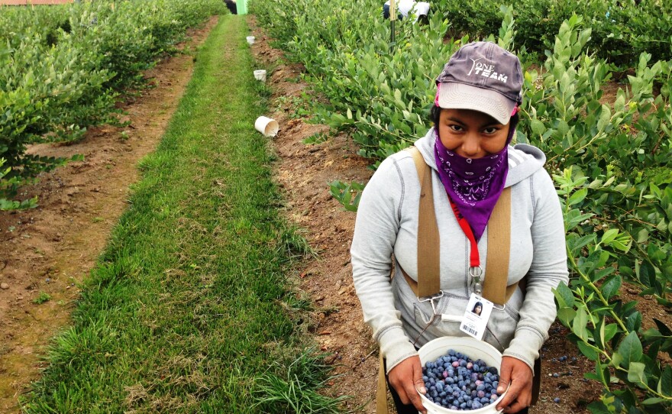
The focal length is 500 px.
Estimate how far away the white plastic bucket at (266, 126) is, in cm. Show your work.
Edge pixels: (254, 126), (279, 126)
Real size ~ 36.1 cm
Size in the image = 279 - 254 = 25 px
Depth = focal length * real size / size in the image = 500 * 36.1 / 25 = 722.0 cm
